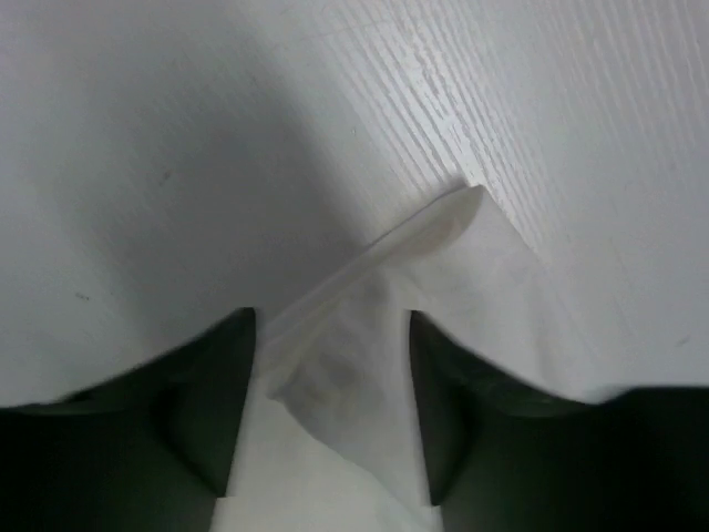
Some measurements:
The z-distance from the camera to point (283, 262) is seven inches.
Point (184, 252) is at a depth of seven inches.
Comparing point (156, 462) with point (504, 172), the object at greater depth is point (504, 172).
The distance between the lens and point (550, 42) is six inches.
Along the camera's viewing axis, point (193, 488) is four inches out.
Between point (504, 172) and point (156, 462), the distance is six inches.
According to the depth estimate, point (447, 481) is three inches from the camera.
